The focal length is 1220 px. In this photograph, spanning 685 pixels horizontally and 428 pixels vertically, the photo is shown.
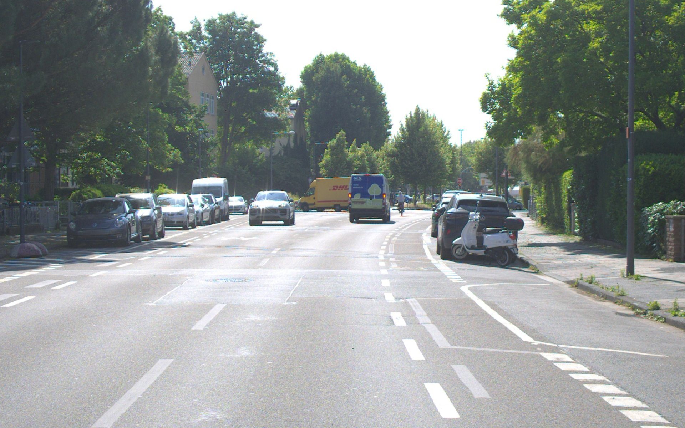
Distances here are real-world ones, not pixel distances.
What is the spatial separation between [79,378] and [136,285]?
9622 millimetres

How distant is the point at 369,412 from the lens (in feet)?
27.5

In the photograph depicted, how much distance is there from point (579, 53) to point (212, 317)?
22920mm

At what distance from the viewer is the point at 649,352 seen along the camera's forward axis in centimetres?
1207

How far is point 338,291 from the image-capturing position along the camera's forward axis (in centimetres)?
1840

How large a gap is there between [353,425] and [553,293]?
41.7ft

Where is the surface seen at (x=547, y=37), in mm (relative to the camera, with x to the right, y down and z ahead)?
(5996, -4947, 35409)

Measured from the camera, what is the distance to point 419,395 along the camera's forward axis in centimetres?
907

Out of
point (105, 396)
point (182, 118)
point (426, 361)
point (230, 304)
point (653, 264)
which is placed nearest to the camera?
point (105, 396)

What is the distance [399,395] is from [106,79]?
3164cm

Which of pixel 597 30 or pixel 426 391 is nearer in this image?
pixel 426 391

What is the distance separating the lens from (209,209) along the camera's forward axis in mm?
58767

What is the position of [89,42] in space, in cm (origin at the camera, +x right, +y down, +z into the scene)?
(-764, -507, 3727)

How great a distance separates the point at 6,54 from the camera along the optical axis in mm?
33925

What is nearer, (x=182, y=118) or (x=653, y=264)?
(x=653, y=264)

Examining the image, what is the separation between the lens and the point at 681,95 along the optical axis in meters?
33.0

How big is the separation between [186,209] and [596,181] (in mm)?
21231

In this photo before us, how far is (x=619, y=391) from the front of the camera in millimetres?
9506

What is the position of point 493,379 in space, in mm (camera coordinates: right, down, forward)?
(1248, 1375, 9944)

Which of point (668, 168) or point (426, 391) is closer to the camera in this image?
point (426, 391)

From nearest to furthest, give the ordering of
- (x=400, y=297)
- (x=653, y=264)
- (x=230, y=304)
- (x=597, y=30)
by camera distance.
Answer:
(x=230, y=304)
(x=400, y=297)
(x=653, y=264)
(x=597, y=30)

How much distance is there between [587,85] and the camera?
34.6m

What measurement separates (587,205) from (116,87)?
15.6 m
